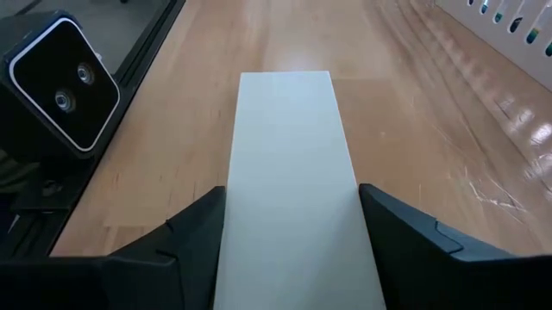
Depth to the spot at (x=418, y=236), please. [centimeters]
7.0 cm.
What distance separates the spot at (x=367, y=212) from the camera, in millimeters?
97 mm.
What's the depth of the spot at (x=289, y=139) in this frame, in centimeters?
12.1 cm.
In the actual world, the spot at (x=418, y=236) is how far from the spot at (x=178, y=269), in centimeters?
5.9 cm.
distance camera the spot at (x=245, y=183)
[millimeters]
105 mm.
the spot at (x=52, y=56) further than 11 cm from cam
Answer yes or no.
Yes.
